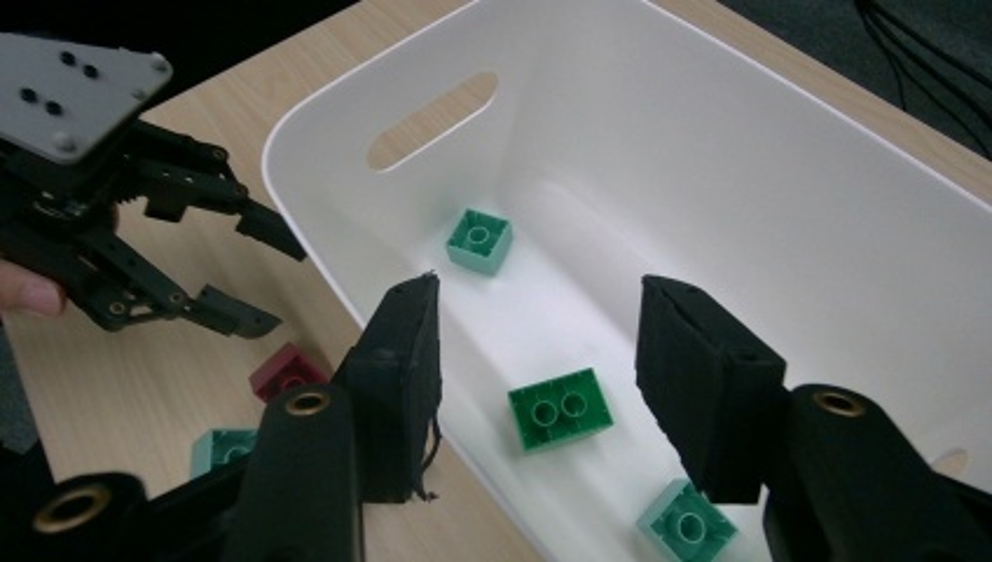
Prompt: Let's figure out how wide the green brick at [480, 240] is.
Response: About 0.04 meters across.

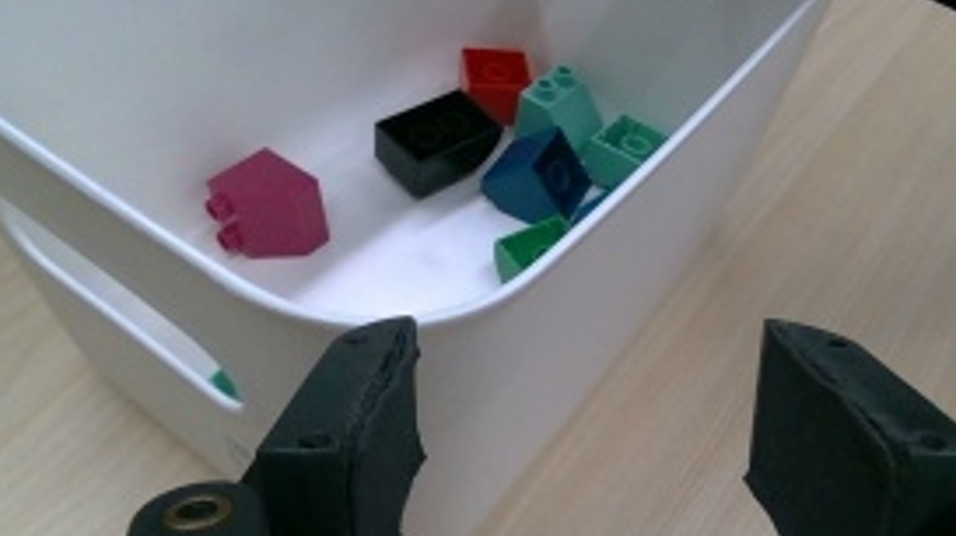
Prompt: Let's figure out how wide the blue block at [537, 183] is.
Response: About 0.04 meters across.

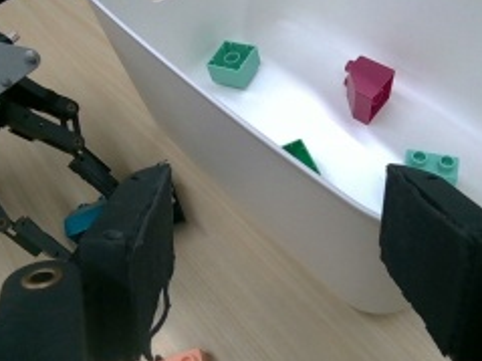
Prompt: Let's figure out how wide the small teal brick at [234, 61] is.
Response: About 0.04 meters across.

